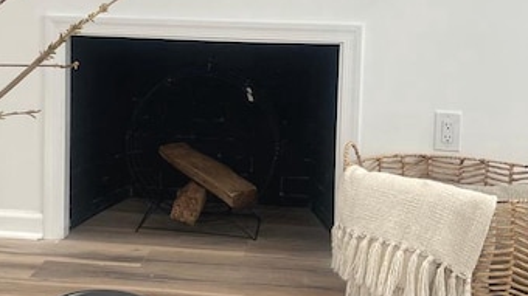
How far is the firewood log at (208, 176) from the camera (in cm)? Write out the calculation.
Edge pixels: (164, 145), (252, 204)
Real span ≈ 34.3 cm
Span in the image = √((252 - 164)² + (204 - 145)²) = 106 px
Focal length ≈ 1000 px
Depth = focal length · real span / span in the image = 1000 · 34.3 / 106 = 323.6 cm
